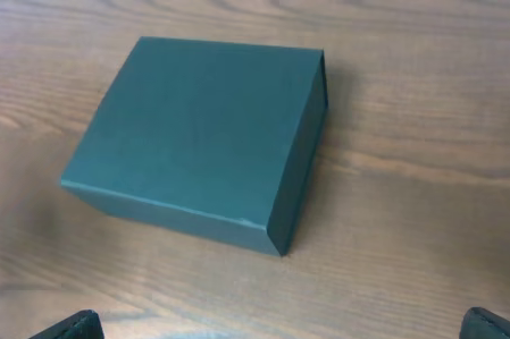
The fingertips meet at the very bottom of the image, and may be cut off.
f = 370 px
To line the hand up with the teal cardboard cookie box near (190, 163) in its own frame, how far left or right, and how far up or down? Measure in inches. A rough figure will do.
left: 3 inches and down: 1 inch
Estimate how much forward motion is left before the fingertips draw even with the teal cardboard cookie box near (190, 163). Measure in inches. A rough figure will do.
9 inches
